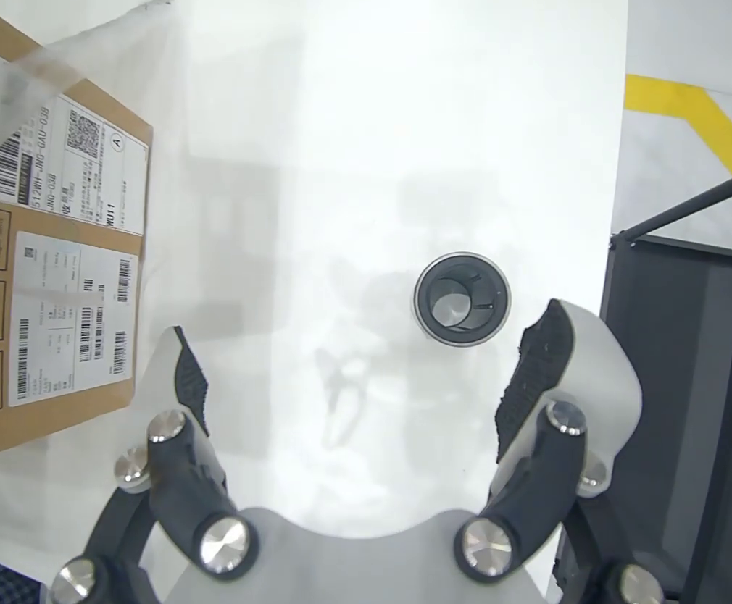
Find the real distance, not the image one, between point [580, 107] and the short black hollow cylinder located at [461, 300].
Answer: My estimate is 0.170 m.
Let me check the distance from point [26, 398] to point [304, 328].
Answer: I'd say 0.171 m.
In this image, which is closer: point [304, 328] or point [505, 522]?
Answer: Looks like point [505, 522].
Depth of the short black hollow cylinder located at [461, 300] from the viewer?
Answer: Approximately 0.247 m.
Which one is farther, camera-wise: point [26, 398] or point [676, 254]?
Answer: Point [676, 254], it's more distant.
Depth of point [198, 20] from the viewer?
Answer: Around 0.279 m.
Between point [505, 522] and point [676, 254], how far is it?
Answer: Somewhere around 1.089 m.
Quick one: point [23, 463] or point [580, 107], which is farther out from the camera?
Answer: Point [23, 463] sits farther back.
